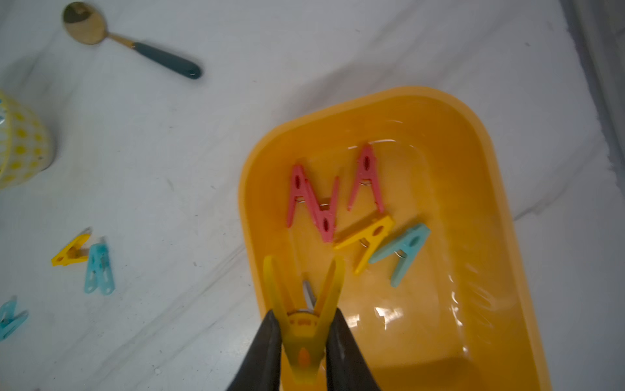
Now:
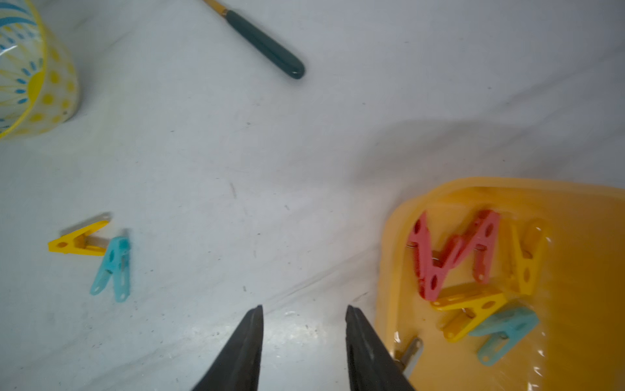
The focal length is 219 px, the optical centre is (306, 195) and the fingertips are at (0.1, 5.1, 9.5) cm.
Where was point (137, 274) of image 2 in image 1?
[116, 270]
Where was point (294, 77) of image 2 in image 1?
[193, 78]
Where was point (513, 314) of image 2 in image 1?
[405, 232]
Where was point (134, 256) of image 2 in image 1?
[112, 257]
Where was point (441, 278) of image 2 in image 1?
[331, 219]
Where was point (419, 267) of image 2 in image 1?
[311, 216]
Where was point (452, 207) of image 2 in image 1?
[329, 153]
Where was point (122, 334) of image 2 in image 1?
[115, 321]
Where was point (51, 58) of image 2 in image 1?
[15, 119]
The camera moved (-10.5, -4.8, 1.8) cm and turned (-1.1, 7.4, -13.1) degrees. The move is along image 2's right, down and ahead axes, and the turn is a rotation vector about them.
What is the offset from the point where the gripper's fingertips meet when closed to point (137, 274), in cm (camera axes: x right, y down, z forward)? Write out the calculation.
Match in image 1: (116, 270)
Lens distortion: small
With the camera's turn undone = (116, 270) rotated by (1.1, -7.4, 13.1) degrees = (47, 221)
Shift in x = 47 - 137 = -90 px
Pixels from centre = 47 - 306 = -259 px
Depth = (focal length · move right - pixels from centre · move ahead) / shift = (219 · (-10.5) - (-259) · 1.8) / (-90) = (-2299.5 - (-466.2)) / (-90) = -1833.3 / (-90) = 20.4 cm
Right of the camera ≈ -15.8 cm
Down from the camera ≈ 6.8 cm
From the fingertips = (right, down, depth) - fingertips = (-15.8, 6.8, 20.4) - (0.1, 5.1, 9.5) = (-15.9, 1.7, 10.9) cm
Would the fingertips close on that exact spot? no
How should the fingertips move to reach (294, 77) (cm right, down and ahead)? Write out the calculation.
Match in image 1: (193, 78)
Lens distortion: small
With the camera's turn undone = (193, 78) rotated by (1.1, -7.4, 13.1) degrees = (187, 36)
Shift in x = 187 - 294 = -107 px
Pixels from centre = 187 - 306 = -119 px
Depth = (focal length · move right - pixels from centre · move ahead) / shift = (219 · (-10.5) - (-119) · 1.8) / (-107) = (-2299.5 - (-214.2)) / (-107) = -2085.3 / (-107) = 19.5 cm
Right of the camera ≈ -1.0 cm
Down from the camera ≈ -9.8 cm
From the fingertips = (right, down, depth) - fingertips = (-1.0, -9.8, 19.5) - (0.1, 5.1, 9.5) = (-1.1, -14.9, 10.0) cm
Would the fingertips close on that exact spot? no
